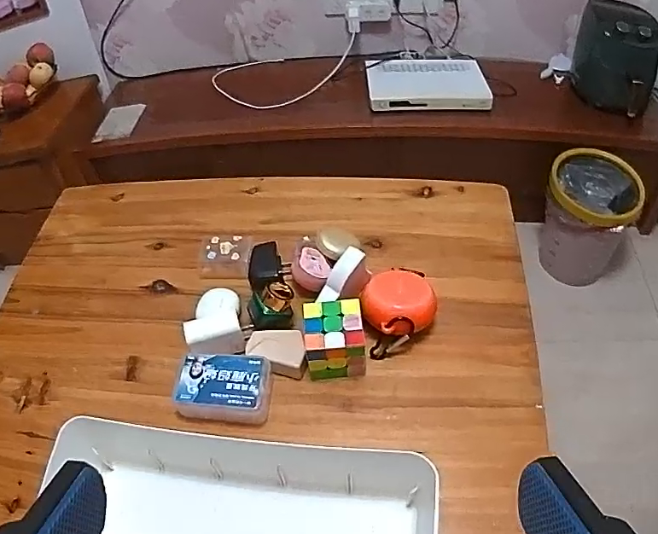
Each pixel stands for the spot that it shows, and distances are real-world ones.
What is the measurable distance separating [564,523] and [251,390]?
39.6cm

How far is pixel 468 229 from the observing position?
0.625 m

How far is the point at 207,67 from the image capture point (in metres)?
1.584

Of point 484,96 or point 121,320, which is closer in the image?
point 121,320

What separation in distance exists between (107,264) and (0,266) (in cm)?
127.7

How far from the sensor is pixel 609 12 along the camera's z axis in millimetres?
1150

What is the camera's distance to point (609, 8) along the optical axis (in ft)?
3.790

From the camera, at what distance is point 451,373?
1.633 feet

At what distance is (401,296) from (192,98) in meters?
1.181

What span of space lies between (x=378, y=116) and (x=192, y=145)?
0.490m

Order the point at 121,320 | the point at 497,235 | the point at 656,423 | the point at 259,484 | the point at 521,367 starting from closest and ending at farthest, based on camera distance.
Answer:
the point at 259,484
the point at 521,367
the point at 121,320
the point at 497,235
the point at 656,423

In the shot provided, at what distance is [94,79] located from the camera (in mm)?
1417

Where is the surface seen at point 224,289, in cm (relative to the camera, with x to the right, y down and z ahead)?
(-11.2, 2.4, 55.9)

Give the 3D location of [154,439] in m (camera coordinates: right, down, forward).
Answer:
(-0.148, 0.145, 0.413)

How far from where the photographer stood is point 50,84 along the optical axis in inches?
55.95

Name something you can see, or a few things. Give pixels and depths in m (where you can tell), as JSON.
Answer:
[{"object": "white tray", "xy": [417, 516]}, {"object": "blue box", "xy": [220, 386], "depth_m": 0.466}]

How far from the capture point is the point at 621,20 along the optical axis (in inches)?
44.53

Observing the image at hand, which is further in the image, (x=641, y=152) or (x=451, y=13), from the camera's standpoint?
(x=451, y=13)
